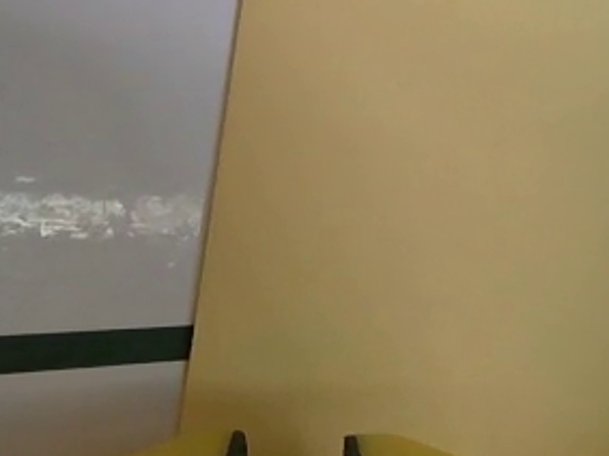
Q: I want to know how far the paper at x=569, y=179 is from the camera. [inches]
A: around 5.3 inches
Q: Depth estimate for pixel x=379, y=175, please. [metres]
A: around 0.113 metres
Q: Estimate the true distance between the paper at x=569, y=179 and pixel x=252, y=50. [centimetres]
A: around 5.9 centimetres
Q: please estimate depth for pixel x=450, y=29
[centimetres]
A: around 11.9 centimetres
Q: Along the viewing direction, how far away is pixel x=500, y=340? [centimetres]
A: around 12.6 centimetres
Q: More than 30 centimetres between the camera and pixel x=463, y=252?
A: no
